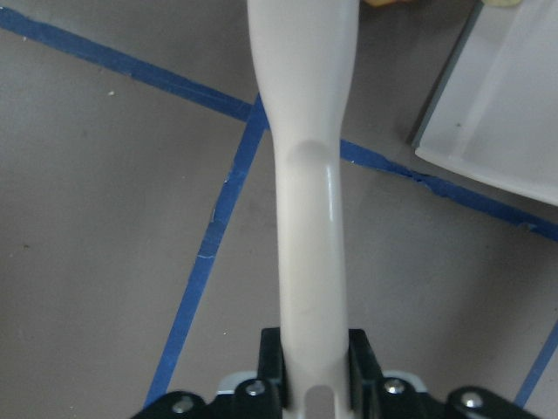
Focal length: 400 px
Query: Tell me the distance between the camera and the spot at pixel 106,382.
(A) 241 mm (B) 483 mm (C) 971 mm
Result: (A) 241 mm
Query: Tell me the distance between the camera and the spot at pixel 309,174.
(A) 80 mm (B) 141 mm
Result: (B) 141 mm
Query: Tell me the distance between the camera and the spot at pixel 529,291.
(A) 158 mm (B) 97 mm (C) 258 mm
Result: (C) 258 mm
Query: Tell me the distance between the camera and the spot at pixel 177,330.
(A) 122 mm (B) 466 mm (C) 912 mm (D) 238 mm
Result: (D) 238 mm
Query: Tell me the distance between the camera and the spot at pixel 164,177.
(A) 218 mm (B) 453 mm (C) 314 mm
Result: (A) 218 mm
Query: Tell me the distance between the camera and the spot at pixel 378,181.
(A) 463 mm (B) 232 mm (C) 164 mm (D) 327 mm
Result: (B) 232 mm
